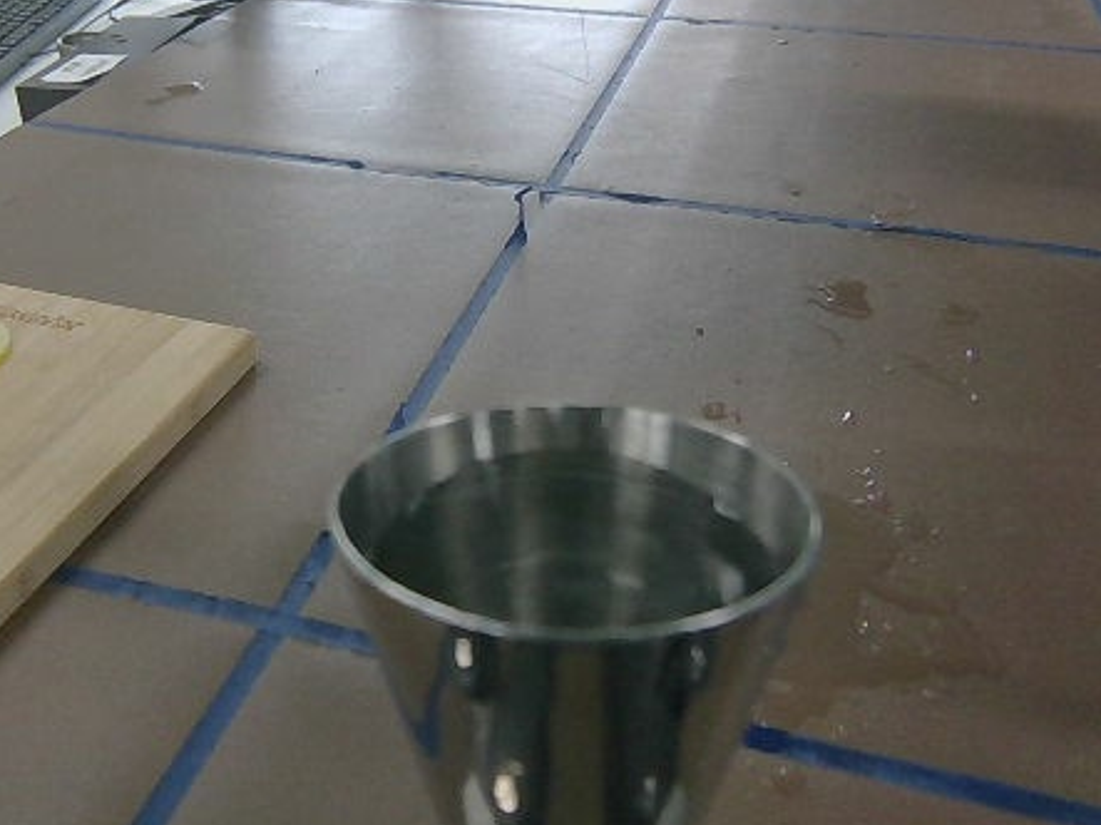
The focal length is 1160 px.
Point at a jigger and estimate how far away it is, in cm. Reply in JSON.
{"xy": [577, 577], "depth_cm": 13.4}
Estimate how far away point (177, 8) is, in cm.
127.9
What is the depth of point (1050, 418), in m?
0.520
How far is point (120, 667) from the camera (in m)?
0.399
